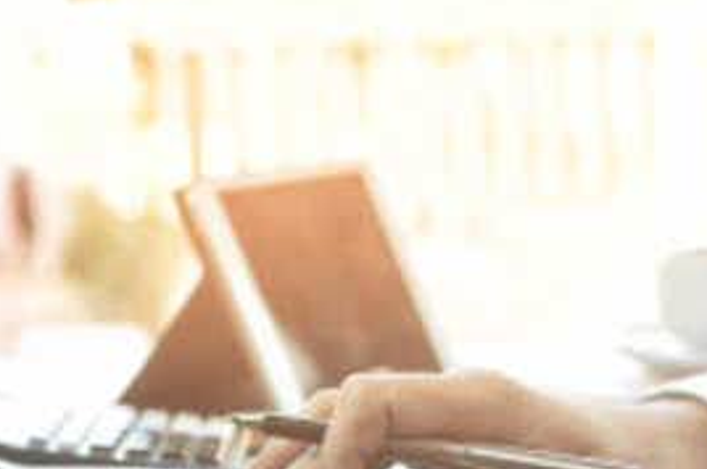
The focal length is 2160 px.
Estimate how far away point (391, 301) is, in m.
1.032
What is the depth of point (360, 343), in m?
1.032
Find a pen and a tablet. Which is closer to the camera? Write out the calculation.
Pen: pixel (478, 462), depth: about 66.4 cm
Tablet: pixel (309, 277), depth: about 102.5 cm
Comparison: 66.4 < 102.5
Answer: pen
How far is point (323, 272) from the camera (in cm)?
103.0
